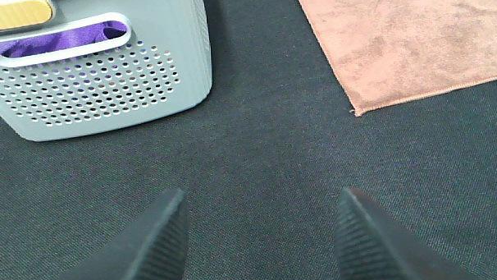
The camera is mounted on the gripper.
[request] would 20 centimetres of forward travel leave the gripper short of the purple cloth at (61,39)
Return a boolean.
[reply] True
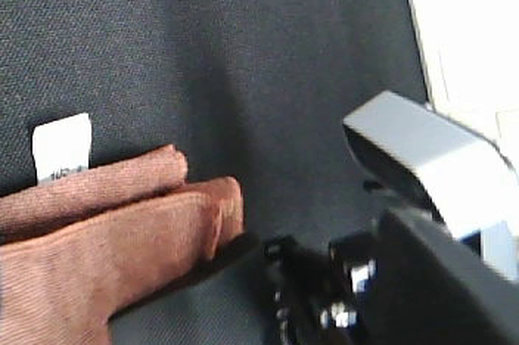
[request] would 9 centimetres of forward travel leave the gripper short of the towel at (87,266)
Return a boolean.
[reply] True
